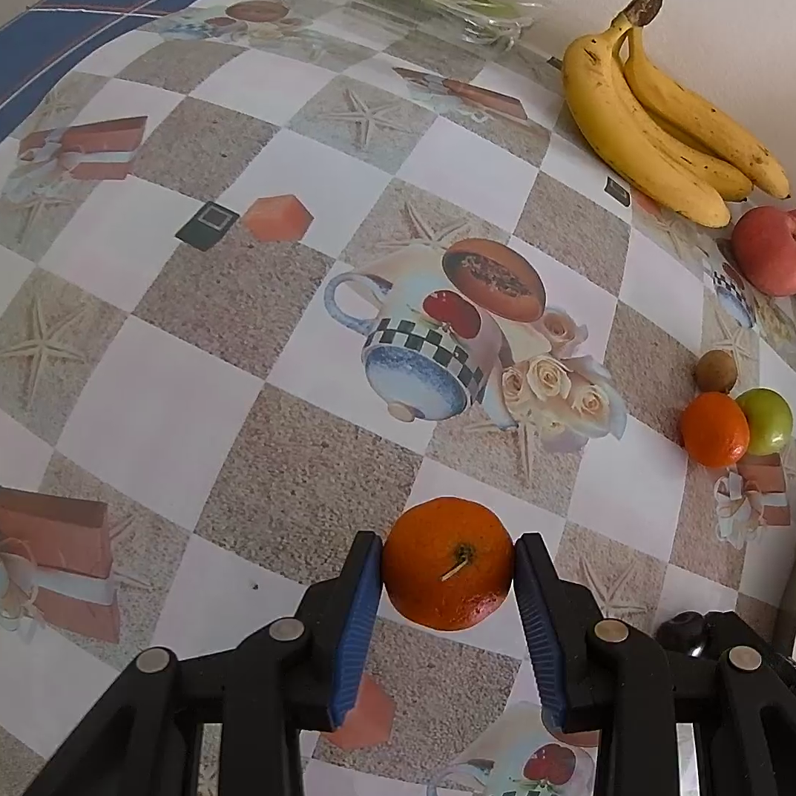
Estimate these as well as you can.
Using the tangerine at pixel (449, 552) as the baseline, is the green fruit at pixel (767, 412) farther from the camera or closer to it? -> farther
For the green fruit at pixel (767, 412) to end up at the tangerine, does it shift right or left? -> left
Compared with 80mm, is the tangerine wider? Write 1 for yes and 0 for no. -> 0
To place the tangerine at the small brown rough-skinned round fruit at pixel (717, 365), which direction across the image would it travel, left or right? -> right
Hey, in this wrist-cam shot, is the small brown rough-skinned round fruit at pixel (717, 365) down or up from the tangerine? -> up
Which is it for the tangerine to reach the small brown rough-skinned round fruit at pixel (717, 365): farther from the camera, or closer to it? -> farther
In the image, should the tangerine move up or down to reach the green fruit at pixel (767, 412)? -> up
